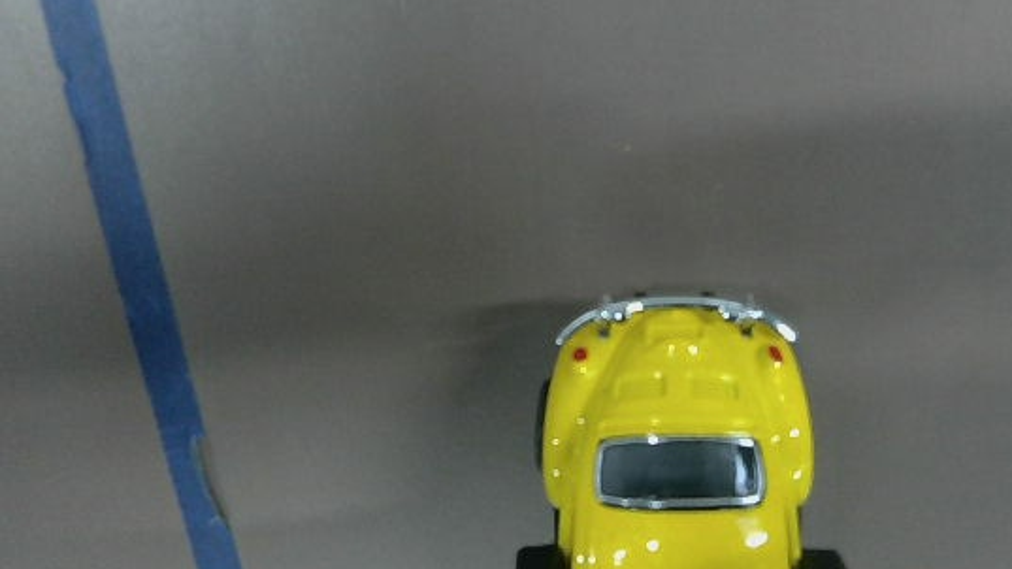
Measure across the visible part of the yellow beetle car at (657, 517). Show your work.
Actual span ≈ 4.0 cm
Edge pixels: (556, 517), (798, 517)
Span in the image = 798 − 556 = 242 px
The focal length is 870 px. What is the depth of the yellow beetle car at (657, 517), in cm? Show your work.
Distance from the camera = focal length × actual span ÷ span in the image = 870 × 4.0 ÷ 242 = 14.4 cm
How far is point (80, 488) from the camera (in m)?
0.193
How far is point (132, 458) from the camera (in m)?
0.190
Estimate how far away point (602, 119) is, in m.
0.168
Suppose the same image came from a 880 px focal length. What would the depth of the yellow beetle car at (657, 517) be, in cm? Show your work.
Distance from the camera = focal length × actual span ÷ span in the image = 880 × 4.0 ÷ 242 = 14.5 cm
